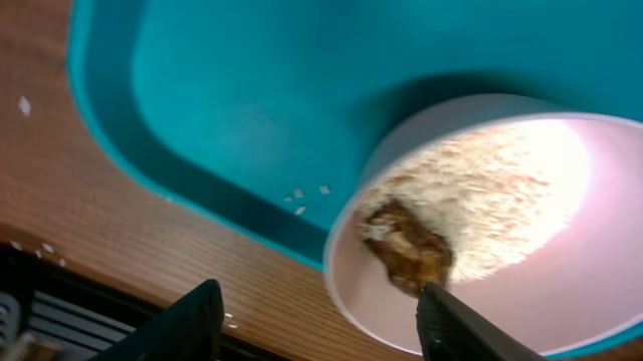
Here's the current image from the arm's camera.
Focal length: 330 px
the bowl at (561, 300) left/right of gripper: right
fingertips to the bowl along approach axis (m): 0.033
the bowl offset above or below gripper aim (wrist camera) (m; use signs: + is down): 0.033
